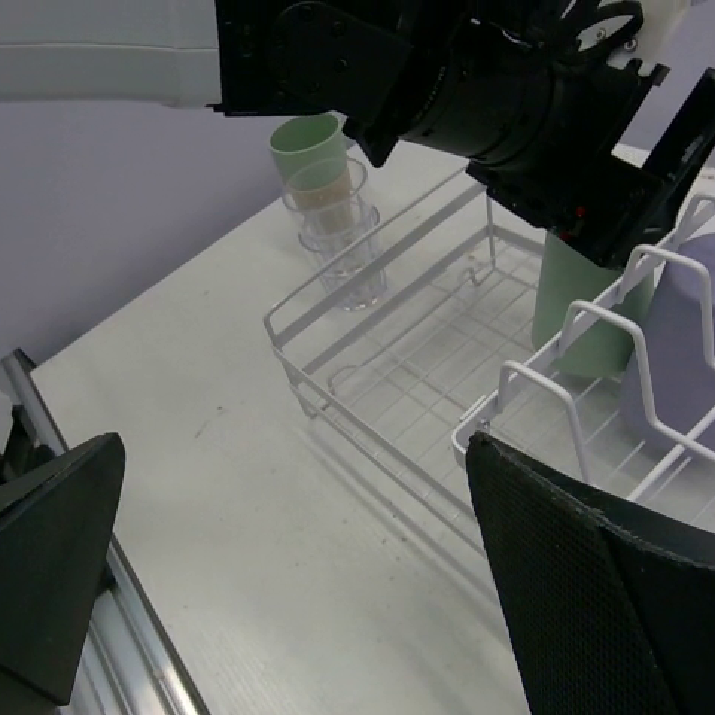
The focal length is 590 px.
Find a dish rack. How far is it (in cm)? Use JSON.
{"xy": [422, 371], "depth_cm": 54.9}
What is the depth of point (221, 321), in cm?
68.1
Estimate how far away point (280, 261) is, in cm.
72.0
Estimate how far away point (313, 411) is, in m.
0.550
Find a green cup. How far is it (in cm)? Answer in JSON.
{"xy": [306, 142], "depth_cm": 63.0}
